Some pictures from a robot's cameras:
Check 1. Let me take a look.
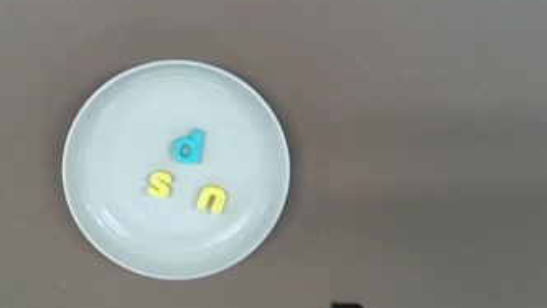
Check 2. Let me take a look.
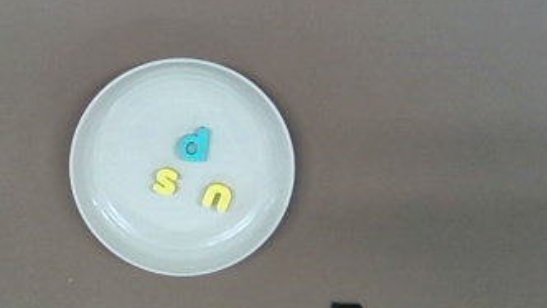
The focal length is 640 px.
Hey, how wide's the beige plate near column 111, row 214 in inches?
7.9
